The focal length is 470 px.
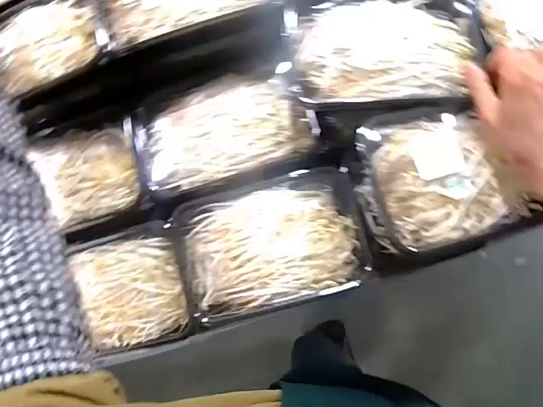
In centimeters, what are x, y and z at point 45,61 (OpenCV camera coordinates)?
(-22.8, -14.8, 42.1)

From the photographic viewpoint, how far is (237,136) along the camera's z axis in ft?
1.515

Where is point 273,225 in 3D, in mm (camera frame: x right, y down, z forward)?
(2, 21, 443)

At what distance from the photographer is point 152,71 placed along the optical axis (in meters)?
0.488

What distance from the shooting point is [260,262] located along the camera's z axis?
0.438 m

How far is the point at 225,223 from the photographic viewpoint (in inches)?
17.83

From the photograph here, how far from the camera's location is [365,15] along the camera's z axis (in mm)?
411

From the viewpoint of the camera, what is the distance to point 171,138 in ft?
1.529

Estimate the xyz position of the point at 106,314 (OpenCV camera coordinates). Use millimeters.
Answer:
(-168, 112, 445)

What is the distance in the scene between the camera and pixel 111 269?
0.452 metres

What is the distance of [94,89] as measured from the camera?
50.1cm

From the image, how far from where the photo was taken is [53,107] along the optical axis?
49.2 centimetres
